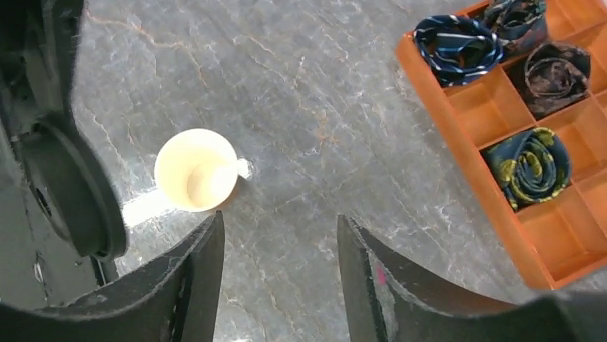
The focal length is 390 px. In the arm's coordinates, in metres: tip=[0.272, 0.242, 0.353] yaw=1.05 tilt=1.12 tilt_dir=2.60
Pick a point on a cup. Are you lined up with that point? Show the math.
Cup: at (199, 167)
Where the gripper would land if it went straight down: (277, 258)
Error right in the image ≈ -0.097 m
Error up in the image ≈ 0.110 m
Image right, in the arm's axes = (cos(yaw), sin(yaw)) = (cos(1.05), sin(1.05)) = (0.498, 0.867)
Image up, in the arm's axes = (-sin(yaw), cos(yaw)) = (-0.867, 0.498)
Move = error right × image right + error up × image up = -0.097 × (0.498, 0.867) + 0.110 × (-0.867, 0.498) = (-0.144, -0.029) m
New position = tip + move = (0.272, 0.242) + (-0.144, -0.029) = (0.128, 0.213) m
Distance to move = √((-0.144)² + (-0.029)²) = 0.147 m
Lined up (within 0.02 m)? 0.147 ≥ 0.02, so no
